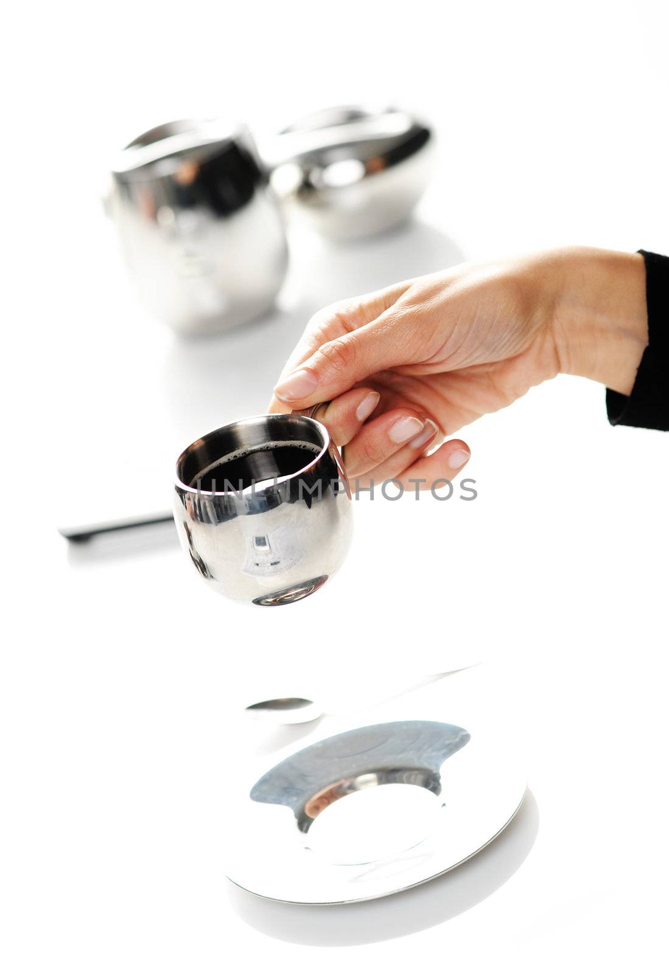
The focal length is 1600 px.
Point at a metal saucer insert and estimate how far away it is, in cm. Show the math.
Pixel: (373, 810)
Edges: (230, 857), (516, 767)
Span in the image = √((516 - 230)² + (857 - 767)²) = 300 px
Real span ≈ 11.3 cm
Distance = focal length · real span / span in the image = 1600 · 11.3 / 300 = 60.3 cm
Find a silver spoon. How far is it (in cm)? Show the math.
Pixel: (311, 708)
Edges: (250, 717), (467, 666)
Span in the image = √((467 - 250)² + (717 - 666)²) = 223 px
Real span ≈ 9.3 cm
Distance = focal length · real span / span in the image = 1600 · 9.3 / 223 = 66.7 cm
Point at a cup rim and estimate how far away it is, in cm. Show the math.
Pixel: (252, 486)
Edges: (175, 479), (330, 436)
Span in the image = √((330 - 175)² + (479 - 436)²) = 161 px
Real span ≈ 6.1 cm
Distance = focal length · real span / span in the image = 1600 · 6.1 / 161 = 60.6 cm
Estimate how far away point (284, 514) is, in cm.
59.0
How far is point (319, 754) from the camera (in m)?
0.64
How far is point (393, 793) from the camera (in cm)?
61.6
